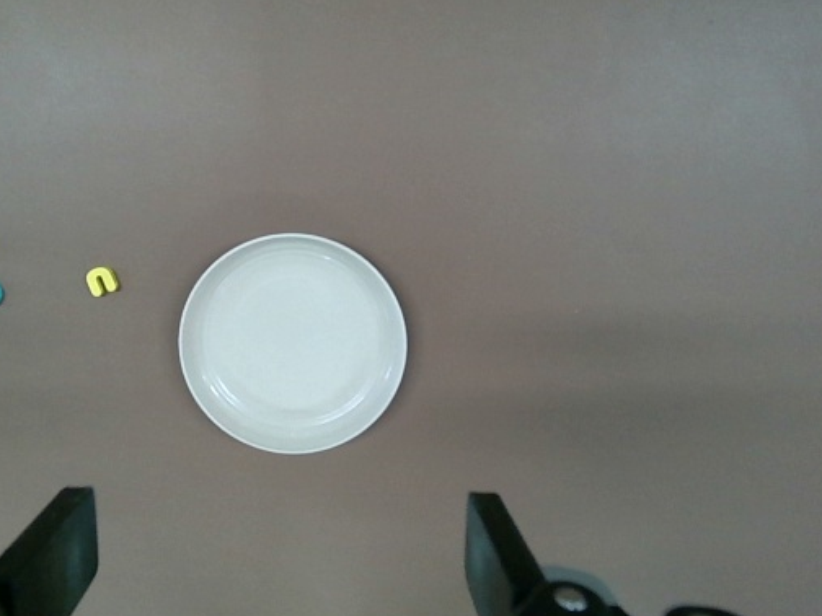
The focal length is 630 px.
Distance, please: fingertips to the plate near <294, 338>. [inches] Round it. 16 inches, roughly.
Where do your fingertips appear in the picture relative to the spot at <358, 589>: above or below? The fingertips appear above the spot at <358, 589> in the picture.
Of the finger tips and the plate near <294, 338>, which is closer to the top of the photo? The plate near <294, 338> is nearer the top of the photo than the finger tips.
